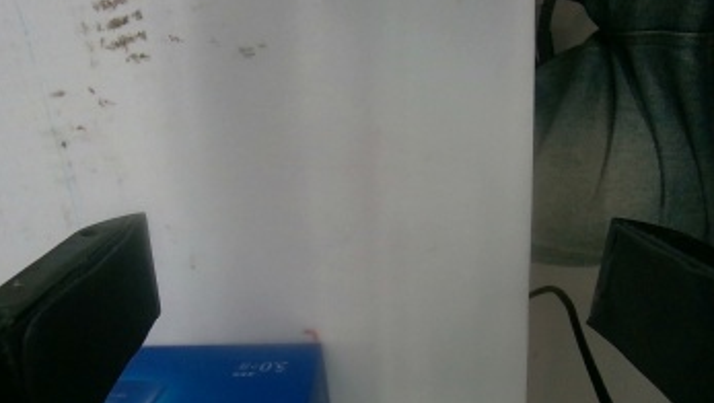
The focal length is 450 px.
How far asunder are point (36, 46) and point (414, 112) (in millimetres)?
236

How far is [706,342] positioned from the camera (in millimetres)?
71

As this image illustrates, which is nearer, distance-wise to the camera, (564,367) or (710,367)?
(710,367)

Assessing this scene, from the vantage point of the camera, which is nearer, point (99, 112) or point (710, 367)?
point (710, 367)

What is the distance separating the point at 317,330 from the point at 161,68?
197mm

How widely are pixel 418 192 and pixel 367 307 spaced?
8.6 centimetres

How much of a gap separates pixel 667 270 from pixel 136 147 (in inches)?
11.13

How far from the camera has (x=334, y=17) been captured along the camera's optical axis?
25.6cm

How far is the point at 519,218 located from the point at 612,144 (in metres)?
0.16

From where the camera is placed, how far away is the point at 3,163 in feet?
0.93

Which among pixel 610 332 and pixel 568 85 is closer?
pixel 610 332

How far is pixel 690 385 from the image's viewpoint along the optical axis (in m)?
0.07

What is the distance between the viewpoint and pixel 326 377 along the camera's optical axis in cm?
31.3

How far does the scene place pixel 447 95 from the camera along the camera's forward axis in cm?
26.5

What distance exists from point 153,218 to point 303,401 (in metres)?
0.15

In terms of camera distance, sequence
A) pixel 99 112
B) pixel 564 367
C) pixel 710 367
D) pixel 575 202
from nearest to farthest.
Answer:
pixel 710 367 → pixel 99 112 → pixel 575 202 → pixel 564 367

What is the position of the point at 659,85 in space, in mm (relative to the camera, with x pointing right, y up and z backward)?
(236, 91, -365)

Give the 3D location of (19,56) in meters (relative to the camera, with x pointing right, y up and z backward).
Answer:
(-0.211, 0.091, -0.267)

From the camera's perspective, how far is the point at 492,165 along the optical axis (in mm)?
274

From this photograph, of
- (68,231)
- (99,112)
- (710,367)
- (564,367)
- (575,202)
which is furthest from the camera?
(564,367)

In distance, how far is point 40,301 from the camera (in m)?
0.06

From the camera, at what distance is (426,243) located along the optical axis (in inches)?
11.32

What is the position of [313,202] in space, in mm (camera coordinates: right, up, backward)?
(-28, -1, -283)
